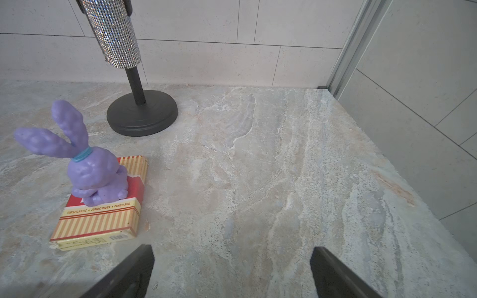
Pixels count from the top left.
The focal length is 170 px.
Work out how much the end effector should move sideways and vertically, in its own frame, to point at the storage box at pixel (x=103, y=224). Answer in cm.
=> left 12.6 centimetres, down 4.0 centimetres
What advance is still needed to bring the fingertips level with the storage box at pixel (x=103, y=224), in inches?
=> 2.0 inches
